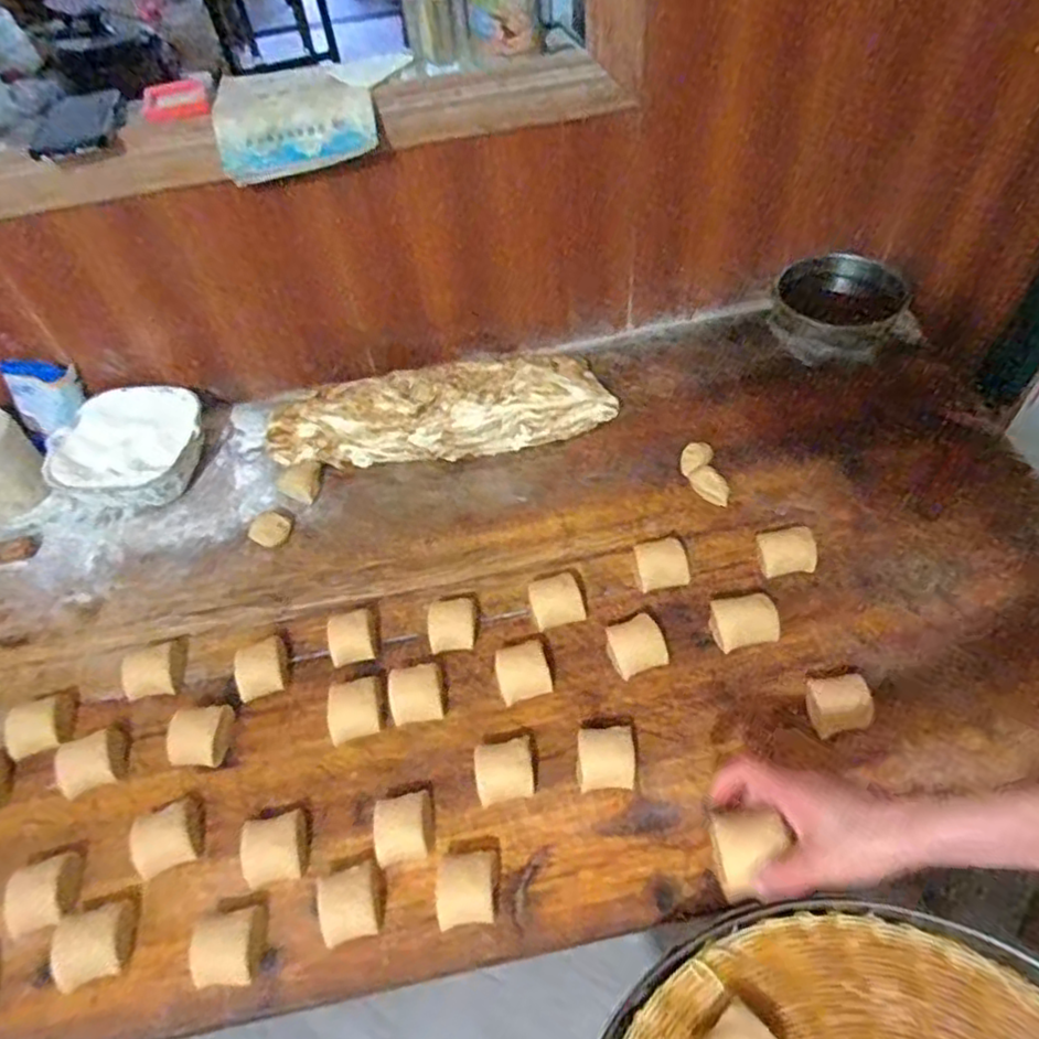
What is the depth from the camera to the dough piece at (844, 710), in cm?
72.2
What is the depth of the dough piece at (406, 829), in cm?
66.9
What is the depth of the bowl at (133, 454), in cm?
97.7
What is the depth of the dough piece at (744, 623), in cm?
76.4
